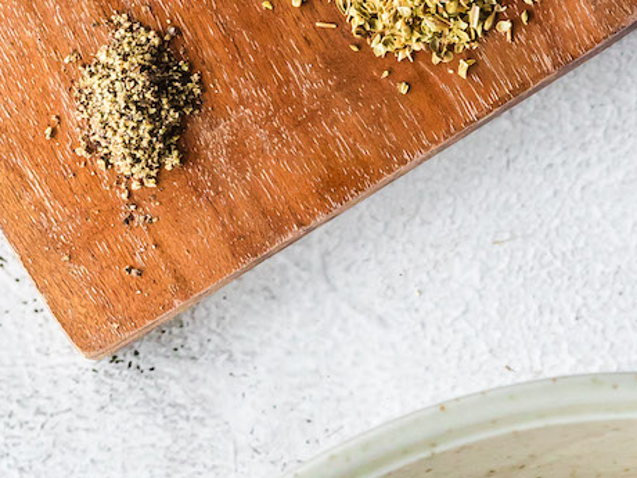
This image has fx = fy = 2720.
From this photo, how wide is the ground black pepper?
30 millimeters.
How far from the camera would you say the ground black pepper is?
663 millimeters.
